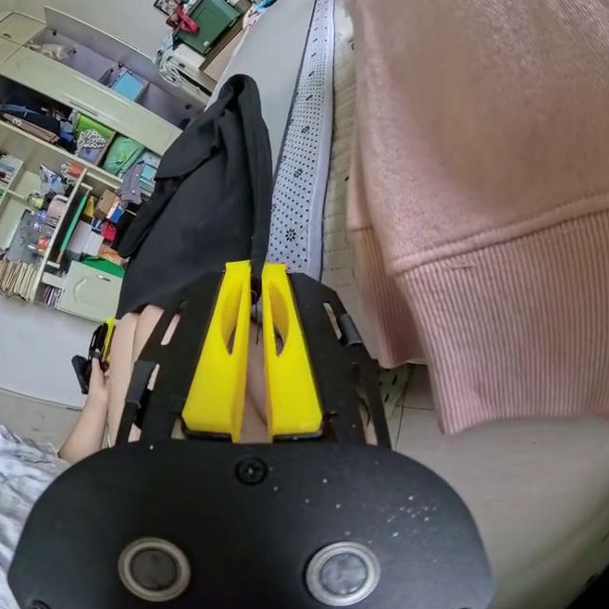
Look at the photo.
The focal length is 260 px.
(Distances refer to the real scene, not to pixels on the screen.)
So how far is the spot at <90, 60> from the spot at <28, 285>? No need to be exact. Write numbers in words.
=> two hundred thirty-three centimetres
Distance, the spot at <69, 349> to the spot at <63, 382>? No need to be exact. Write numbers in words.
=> thirty-five centimetres
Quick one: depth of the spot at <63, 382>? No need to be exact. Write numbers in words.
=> one hundred seventy-six centimetres
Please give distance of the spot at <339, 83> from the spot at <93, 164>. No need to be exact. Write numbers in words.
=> two hundred thirty-seven centimetres
